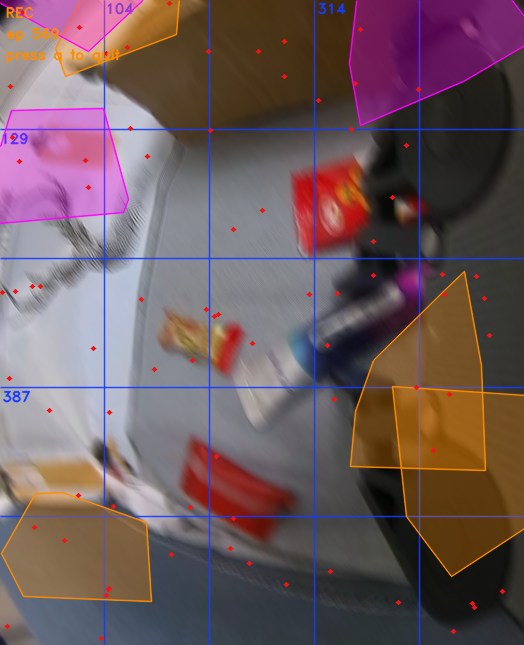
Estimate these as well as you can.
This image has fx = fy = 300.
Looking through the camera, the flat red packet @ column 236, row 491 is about 0.18 m away.
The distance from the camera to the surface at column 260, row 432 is 0.19 m.
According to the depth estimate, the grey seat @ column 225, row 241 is 0.22 m from the camera.
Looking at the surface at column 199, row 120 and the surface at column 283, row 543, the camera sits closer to the surface at column 283, row 543.
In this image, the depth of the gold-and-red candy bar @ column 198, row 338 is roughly 0.21 m.
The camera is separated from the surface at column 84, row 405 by 0.29 m.
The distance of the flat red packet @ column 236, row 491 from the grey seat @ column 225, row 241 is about 0.18 m.
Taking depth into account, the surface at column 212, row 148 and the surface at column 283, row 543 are 0.34 m apart.
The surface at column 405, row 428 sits 0.07 m from the camera.
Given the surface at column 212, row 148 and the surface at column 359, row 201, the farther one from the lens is the surface at column 212, row 148.
